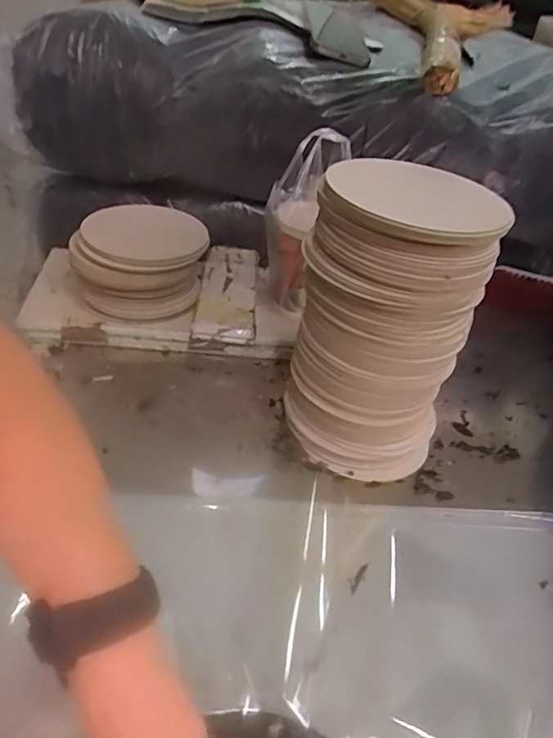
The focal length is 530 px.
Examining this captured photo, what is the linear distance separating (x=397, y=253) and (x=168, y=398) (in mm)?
304

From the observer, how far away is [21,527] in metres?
0.254

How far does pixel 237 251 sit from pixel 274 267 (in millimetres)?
84

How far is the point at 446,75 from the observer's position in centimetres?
46.2

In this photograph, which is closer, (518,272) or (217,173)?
(217,173)

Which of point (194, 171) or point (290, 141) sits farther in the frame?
point (194, 171)

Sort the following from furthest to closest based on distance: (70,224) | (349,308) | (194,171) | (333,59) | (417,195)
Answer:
1. (70,224)
2. (194,171)
3. (333,59)
4. (417,195)
5. (349,308)

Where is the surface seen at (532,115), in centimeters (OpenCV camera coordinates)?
(29.4, -29.0, 60.8)

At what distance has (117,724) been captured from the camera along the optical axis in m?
0.252

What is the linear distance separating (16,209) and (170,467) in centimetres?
59.5

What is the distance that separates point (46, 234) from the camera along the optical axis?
771 mm

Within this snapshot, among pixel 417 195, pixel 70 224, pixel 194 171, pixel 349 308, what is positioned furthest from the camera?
pixel 70 224

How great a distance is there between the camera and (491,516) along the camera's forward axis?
49.4cm

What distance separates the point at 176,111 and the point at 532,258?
1.763 feet

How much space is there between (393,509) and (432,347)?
15.4cm

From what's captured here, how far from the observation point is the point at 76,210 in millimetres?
764

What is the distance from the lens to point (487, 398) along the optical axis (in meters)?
0.628

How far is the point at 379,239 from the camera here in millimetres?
384

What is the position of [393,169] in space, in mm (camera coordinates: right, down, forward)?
(102, -175, 467)

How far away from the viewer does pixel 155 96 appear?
24.40 inches

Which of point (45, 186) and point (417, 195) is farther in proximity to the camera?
point (45, 186)

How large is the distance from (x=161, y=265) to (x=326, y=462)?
28.0 cm

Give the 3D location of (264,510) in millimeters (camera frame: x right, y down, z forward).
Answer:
(-11, 125, 471)
